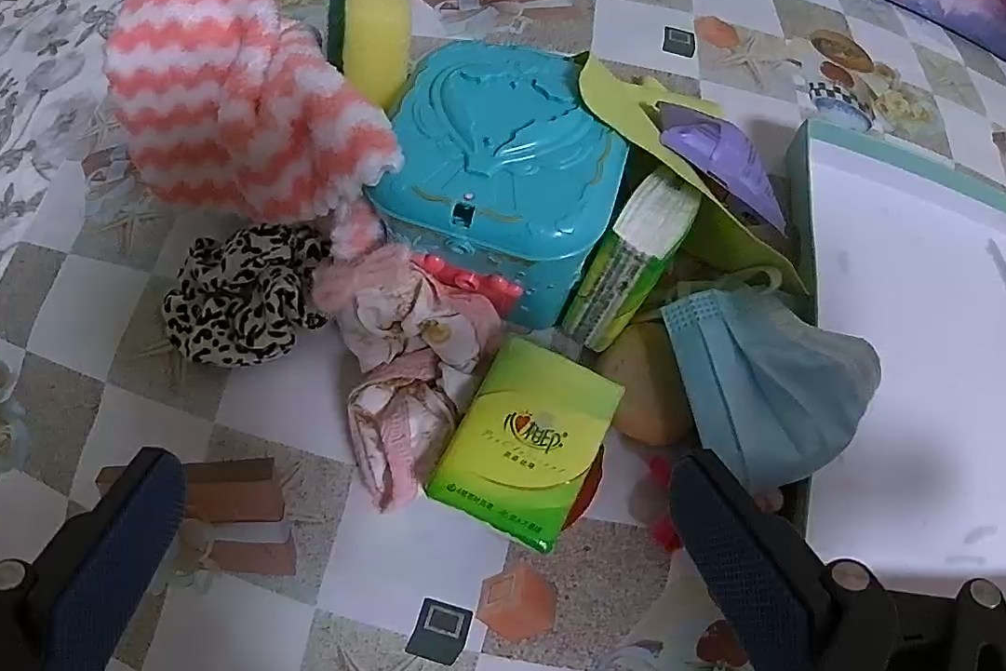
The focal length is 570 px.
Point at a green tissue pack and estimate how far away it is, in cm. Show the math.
Location: (527, 442)
Endpoints: (467, 412), (587, 472)
Apparent size = √((587 - 467)² + (472 - 412)²) = 134 px
Actual size ≈ 4.5 cm
Distance = focal length · actual size / apparent size = 570 · 4.5 / 134 = 19.1 cm
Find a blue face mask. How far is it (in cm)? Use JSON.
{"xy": [780, 392], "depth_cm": 17.0}
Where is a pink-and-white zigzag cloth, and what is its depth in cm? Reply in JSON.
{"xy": [232, 106], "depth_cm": 17.4}
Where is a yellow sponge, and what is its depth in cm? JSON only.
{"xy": [367, 14], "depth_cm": 18.3}
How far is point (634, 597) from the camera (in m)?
0.188
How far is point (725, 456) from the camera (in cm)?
16.7
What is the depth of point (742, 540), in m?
0.076
